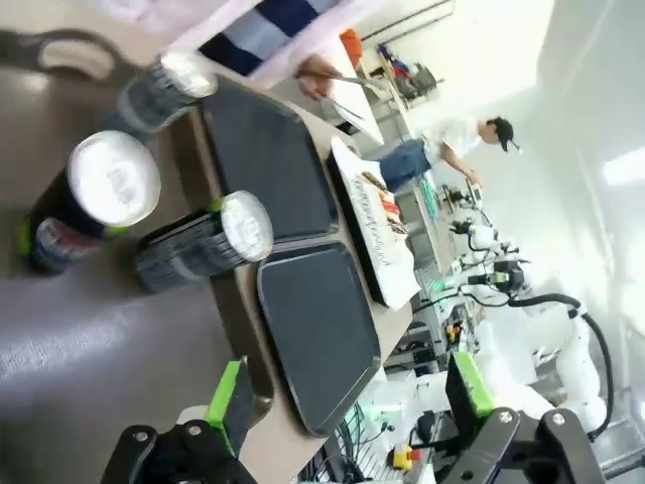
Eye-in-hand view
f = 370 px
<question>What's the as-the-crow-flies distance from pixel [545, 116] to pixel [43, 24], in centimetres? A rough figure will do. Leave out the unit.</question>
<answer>437</answer>
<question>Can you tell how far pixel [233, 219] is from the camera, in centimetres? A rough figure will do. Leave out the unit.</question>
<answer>24</answer>
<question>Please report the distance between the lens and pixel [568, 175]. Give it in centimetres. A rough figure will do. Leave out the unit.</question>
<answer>334</answer>
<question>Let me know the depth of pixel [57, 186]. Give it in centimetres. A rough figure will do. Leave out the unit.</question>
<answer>15</answer>
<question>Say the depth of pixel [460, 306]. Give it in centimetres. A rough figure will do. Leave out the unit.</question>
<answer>286</answer>
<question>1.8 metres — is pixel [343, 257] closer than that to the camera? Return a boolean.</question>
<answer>True</answer>
